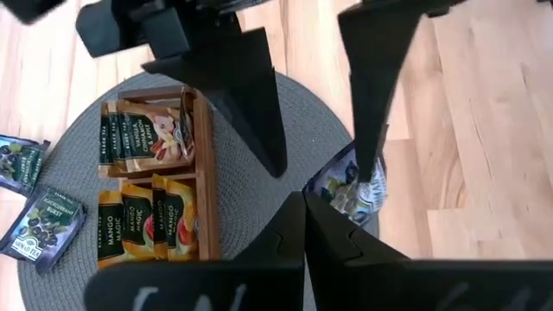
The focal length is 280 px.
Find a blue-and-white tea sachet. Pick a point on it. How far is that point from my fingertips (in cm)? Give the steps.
Where the fingertips would meet: at (304, 207), depth ≈ 11.0 cm
Blue-and-white tea sachet: at (350, 185), depth ≈ 12.6 cm
Ahead = object depth - fingertip depth = 12.6 - 11.0 = 1.6 cm
Right of the fingertips ≈ 2.2 cm
Down from the fingertips ≈ -0.7 cm
Distance = √(ahead² + right² + down²) = √(1.6² + 2.2² + (-0.7)²) = 2.8 cm
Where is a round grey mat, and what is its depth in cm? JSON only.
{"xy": [79, 276], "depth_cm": 28.3}
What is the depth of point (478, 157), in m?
0.31
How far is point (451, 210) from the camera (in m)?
0.29
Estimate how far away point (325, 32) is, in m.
0.34
